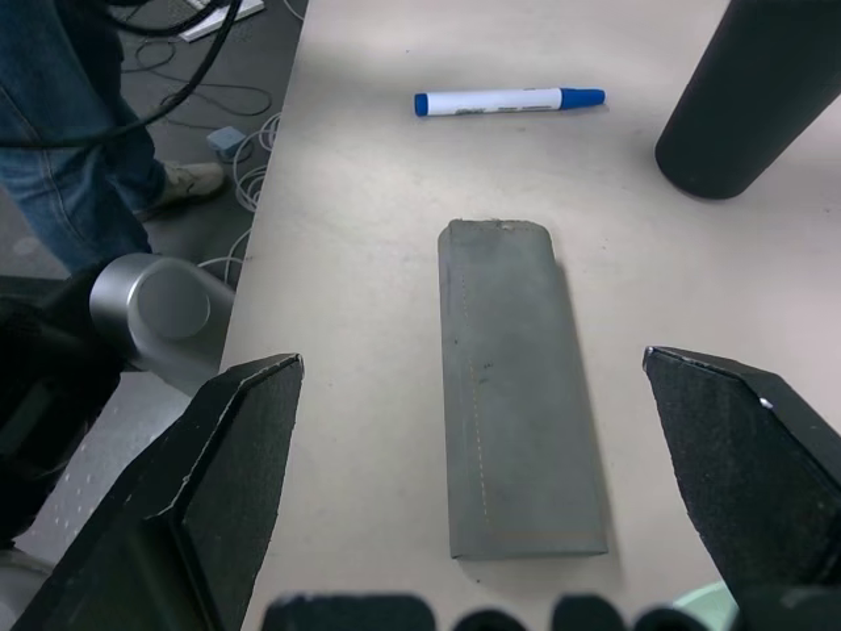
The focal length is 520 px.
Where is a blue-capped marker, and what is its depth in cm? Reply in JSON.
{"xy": [532, 99], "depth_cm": 31.9}
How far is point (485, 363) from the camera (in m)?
0.22
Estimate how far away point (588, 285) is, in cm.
25.9
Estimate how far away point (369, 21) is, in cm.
36.3
